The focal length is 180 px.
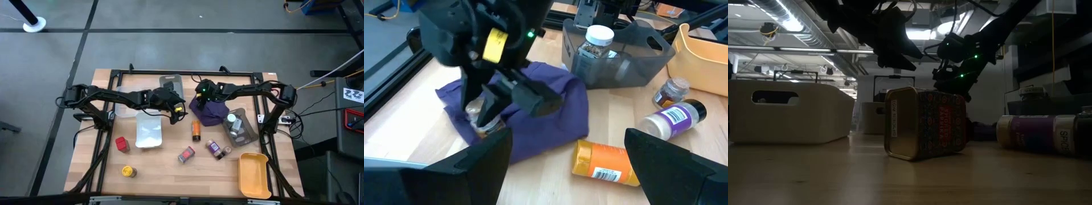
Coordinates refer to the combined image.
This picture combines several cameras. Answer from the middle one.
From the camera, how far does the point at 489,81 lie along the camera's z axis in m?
0.258

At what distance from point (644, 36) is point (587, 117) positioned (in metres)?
0.255

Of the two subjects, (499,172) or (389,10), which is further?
(389,10)

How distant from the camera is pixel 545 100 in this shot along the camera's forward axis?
0.172m

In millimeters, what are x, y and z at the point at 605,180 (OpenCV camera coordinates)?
(82, 109, 262)

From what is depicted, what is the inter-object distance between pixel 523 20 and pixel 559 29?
14.15 inches

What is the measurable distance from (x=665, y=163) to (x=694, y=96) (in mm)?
413

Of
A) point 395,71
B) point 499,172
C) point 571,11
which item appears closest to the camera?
point 499,172

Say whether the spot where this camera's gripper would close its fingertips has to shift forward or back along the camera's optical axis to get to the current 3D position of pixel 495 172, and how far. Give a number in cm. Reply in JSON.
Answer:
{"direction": "back", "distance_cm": 2.8}

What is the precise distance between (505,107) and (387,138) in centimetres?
20.0

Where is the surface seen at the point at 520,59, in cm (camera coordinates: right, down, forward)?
(-3.1, -4.9, 20.4)

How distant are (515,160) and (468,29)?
0.176 meters

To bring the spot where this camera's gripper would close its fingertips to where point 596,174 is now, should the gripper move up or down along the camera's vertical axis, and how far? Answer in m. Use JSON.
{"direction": "down", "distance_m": 0.072}

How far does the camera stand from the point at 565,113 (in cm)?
30.5

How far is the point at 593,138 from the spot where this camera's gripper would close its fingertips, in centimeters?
20.9

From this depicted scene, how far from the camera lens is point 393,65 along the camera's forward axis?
1.545 meters

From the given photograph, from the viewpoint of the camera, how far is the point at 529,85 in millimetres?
181

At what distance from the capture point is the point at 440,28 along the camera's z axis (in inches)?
5.67

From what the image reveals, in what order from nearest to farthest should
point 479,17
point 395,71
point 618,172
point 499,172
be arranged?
point 499,172
point 479,17
point 618,172
point 395,71

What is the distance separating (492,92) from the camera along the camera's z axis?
20.1 centimetres

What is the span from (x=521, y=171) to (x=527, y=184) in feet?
0.066

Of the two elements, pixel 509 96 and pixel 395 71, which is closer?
pixel 509 96

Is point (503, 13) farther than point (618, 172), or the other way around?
point (618, 172)

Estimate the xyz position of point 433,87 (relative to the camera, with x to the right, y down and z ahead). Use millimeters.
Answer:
(-215, -32, 345)

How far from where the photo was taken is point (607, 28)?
0.312 meters

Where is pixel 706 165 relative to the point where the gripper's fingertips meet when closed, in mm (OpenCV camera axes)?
(44, 2, -47)

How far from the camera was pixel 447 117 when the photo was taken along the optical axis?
30.6 cm
